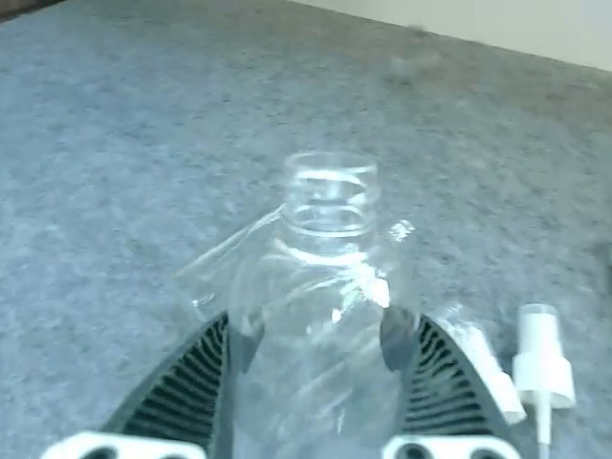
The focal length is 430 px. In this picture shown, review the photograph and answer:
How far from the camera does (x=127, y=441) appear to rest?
0.243 feet

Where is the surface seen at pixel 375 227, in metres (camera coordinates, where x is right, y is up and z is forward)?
(0.034, 0.002, 0.252)

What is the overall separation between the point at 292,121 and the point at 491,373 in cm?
24.3

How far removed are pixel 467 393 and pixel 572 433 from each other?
0.417 feet

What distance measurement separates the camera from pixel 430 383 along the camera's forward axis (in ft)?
0.323

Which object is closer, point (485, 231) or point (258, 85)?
point (485, 231)

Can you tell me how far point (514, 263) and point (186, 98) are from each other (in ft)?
0.984

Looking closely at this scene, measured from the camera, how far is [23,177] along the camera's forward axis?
0.321 metres

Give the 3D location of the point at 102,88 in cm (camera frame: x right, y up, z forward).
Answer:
(-20.1, 13.3, 40.7)

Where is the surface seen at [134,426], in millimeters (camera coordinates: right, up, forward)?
(-34, -36, 80)

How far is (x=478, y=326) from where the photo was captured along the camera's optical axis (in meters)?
0.215

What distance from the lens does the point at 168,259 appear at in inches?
10.12

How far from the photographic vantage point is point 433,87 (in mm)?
374

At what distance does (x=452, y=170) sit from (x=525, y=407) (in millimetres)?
162

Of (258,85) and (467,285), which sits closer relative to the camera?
(467,285)

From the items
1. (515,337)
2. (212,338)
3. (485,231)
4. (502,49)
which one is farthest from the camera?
(502,49)

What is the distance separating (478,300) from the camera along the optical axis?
22.6 centimetres

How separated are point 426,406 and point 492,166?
24.0 cm

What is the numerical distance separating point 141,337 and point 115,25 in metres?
0.439

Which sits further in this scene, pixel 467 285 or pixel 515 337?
pixel 467 285

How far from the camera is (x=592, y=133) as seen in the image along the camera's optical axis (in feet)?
1.043

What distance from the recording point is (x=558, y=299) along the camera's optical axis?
0.224 m

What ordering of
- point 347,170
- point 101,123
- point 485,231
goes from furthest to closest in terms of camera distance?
point 101,123, point 347,170, point 485,231
